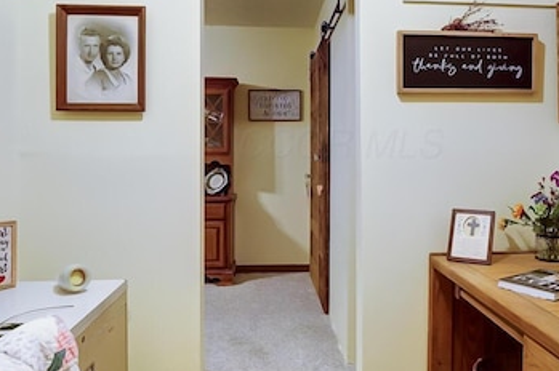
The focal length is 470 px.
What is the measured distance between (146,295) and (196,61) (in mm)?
996

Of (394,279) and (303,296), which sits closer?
(394,279)

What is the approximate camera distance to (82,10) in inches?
77.1

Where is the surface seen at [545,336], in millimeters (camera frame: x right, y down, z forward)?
(659, 374, 1122)

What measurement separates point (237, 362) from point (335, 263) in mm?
832

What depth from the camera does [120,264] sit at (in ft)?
6.86

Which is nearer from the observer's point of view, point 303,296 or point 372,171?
point 372,171

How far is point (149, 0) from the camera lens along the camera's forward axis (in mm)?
1969

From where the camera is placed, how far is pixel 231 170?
179 inches

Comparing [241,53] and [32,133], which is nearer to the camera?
[32,133]

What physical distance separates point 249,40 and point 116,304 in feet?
12.0

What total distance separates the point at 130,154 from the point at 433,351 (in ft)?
4.94

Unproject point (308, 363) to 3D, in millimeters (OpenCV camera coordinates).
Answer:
(182, 1018, 2807)

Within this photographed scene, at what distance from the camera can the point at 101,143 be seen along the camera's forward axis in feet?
6.68

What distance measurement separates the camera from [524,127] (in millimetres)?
1950

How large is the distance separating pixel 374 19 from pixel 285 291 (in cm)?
284

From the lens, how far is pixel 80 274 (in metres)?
1.60

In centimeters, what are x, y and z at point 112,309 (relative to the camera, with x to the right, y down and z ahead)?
(-51, 38, 159)

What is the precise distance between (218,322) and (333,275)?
939 millimetres

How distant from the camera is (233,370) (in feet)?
9.15

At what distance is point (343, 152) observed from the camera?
273 centimetres
